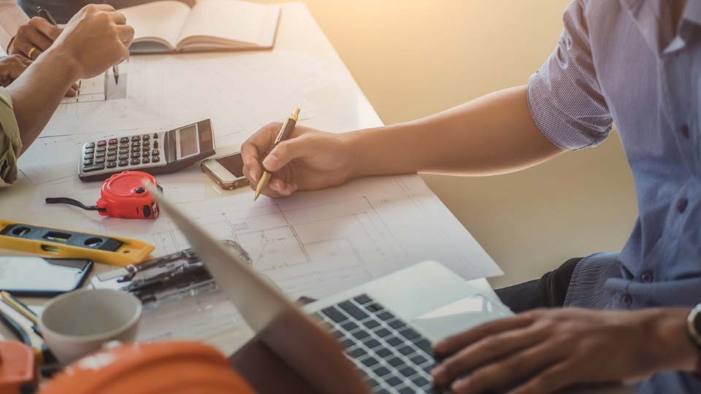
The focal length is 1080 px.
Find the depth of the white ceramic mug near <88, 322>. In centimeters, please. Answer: approx. 93.7 centimeters
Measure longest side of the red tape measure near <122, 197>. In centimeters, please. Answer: approx. 12.4 centimeters
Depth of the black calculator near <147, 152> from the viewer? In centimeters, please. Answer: approx. 129.2 centimeters
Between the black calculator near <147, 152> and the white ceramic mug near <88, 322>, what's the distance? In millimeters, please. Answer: approx. 391 millimeters
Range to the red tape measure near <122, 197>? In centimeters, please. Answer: approx. 117.6 centimeters
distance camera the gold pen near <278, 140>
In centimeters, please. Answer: approx. 126.2 centimeters
